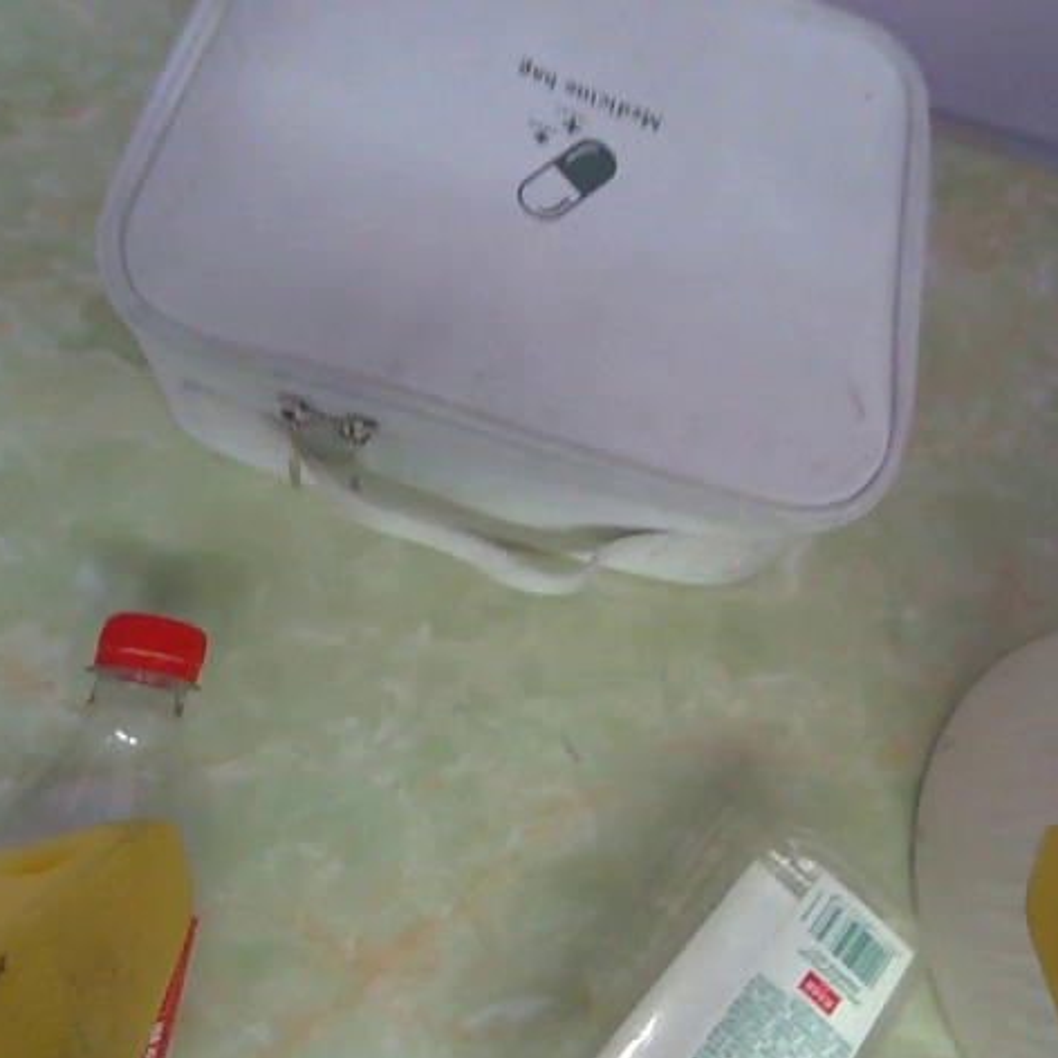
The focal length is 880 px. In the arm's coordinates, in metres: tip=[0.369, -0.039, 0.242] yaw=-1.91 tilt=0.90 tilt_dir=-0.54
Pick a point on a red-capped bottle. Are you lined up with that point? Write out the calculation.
Red-capped bottle: pixel (149, 651)
Going straight down, the gripper lands at: (448, 855)
Gap right in the image ≈ -0.096 m
Gap up in the image ≈ 0.054 m
Image right, in the arm's axes = (cos(yaw), sin(yaw)) = (cos(-1.91), sin(-1.91)) = (-0.333, -0.943)
Image up, in the arm's axes = (-sin(yaw), cos(yaw)) = (0.943, -0.333)
Move = gap right × image right + gap up × image up = -0.096 × (-0.333, -0.943) + 0.054 × (0.943, -0.333) = (0.083, 0.073) m
Goal = tip + move = (0.369, -0.039) + (0.083, 0.073) = (0.452, 0.034) m
Length of the move = √(0.083² + 0.073²) = 0.111 m
Lined up (within 0.02 m)? 0.111 ≥ 0.02, so no
